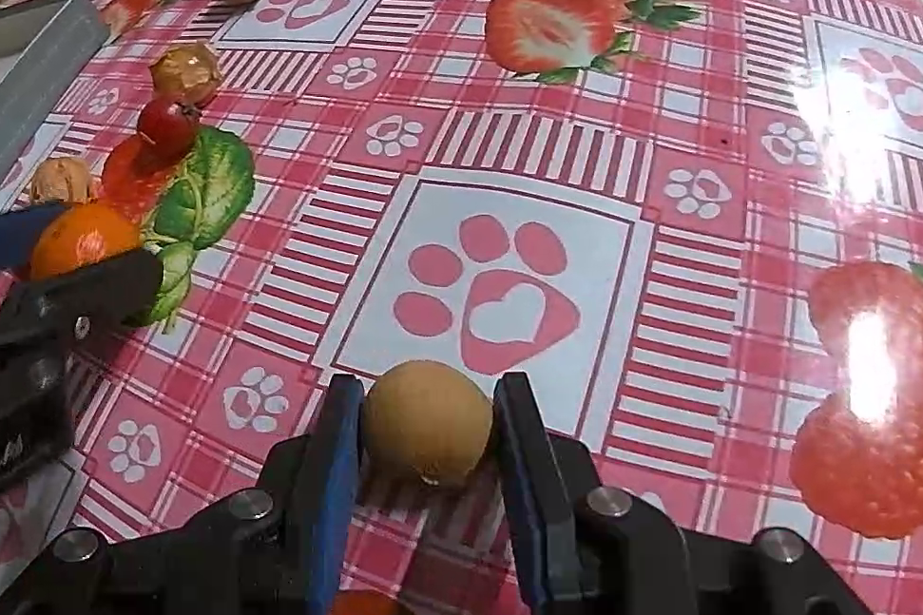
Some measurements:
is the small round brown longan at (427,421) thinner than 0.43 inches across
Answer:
No
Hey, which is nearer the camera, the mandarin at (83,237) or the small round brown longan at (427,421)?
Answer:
The small round brown longan
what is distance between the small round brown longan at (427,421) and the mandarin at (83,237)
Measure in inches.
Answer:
4.7 inches
